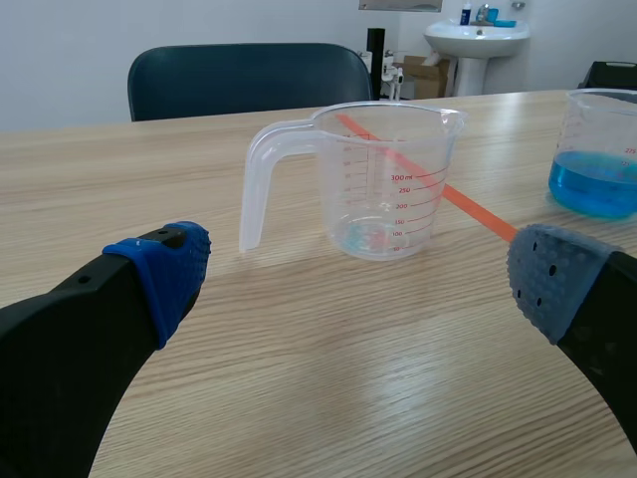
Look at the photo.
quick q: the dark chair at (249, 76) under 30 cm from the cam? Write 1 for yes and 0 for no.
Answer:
0
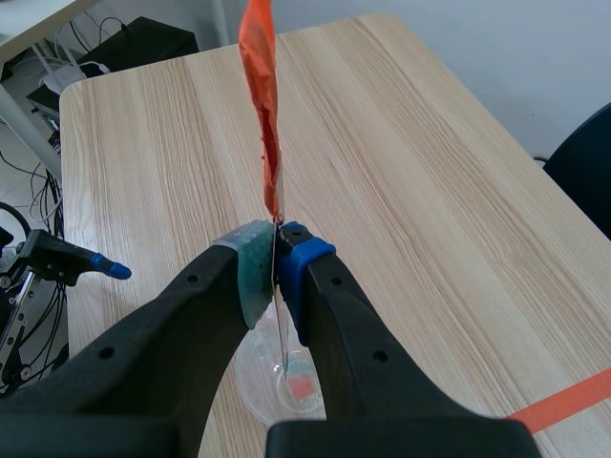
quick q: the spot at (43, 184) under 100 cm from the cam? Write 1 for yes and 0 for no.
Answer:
0
